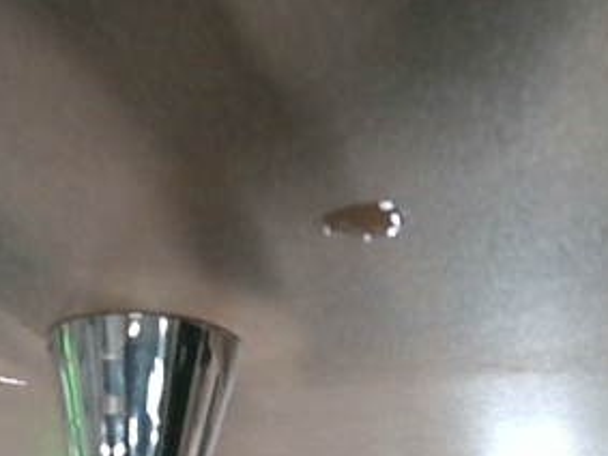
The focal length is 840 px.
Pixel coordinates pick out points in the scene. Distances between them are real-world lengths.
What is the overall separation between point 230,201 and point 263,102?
0.075 ft

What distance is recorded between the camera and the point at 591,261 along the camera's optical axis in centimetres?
13.5

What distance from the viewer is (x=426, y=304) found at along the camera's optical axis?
15.1cm

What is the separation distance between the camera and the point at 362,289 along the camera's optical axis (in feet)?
0.469

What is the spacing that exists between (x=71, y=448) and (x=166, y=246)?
2.21 inches

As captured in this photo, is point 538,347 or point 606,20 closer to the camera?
point 606,20

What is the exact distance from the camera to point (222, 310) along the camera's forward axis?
0.150 metres

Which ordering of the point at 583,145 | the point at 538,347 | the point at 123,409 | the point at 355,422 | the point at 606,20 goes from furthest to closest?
the point at 355,422 → the point at 538,347 → the point at 123,409 → the point at 583,145 → the point at 606,20

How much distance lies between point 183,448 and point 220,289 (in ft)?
0.110

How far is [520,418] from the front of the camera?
0.239 meters

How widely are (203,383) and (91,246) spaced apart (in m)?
0.043

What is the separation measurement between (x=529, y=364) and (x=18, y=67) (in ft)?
0.457

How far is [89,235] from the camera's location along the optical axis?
0.120 metres

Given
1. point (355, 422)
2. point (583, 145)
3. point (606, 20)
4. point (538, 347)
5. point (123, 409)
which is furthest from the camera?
point (355, 422)

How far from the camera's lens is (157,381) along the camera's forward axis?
0.488 ft

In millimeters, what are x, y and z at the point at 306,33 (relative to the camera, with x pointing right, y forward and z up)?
(0, 82, 18)

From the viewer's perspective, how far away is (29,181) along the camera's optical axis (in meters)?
0.105

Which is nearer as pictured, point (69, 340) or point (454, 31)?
point (454, 31)

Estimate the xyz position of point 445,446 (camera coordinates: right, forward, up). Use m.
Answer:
(0.046, 0.277, -0.072)

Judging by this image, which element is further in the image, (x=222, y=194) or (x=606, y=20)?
(x=222, y=194)

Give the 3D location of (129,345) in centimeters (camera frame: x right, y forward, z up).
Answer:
(-3.2, 14.8, -2.1)

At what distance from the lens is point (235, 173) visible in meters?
0.106

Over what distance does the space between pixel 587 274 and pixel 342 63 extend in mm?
72
